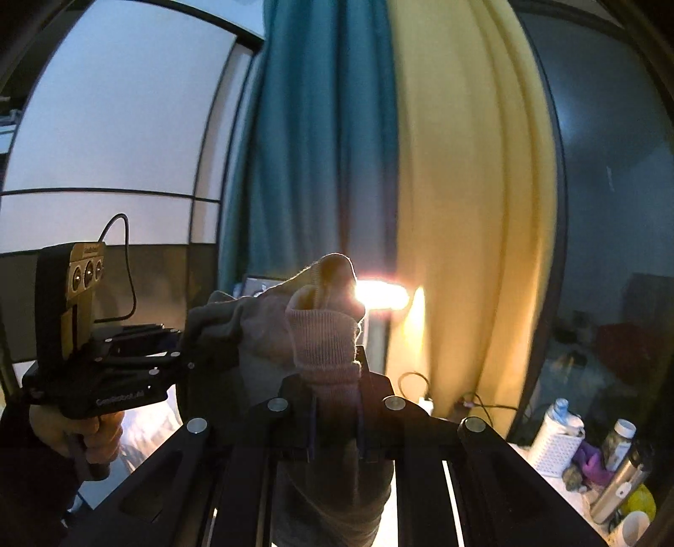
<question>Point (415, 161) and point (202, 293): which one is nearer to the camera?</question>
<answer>point (415, 161)</answer>
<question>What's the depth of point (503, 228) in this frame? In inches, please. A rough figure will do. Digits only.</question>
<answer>17</answer>
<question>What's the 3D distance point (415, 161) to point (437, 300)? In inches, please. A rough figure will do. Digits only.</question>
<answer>11</answer>
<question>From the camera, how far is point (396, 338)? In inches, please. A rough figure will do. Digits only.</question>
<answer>23</answer>
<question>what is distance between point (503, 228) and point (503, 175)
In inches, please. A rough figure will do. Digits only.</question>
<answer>4</answer>
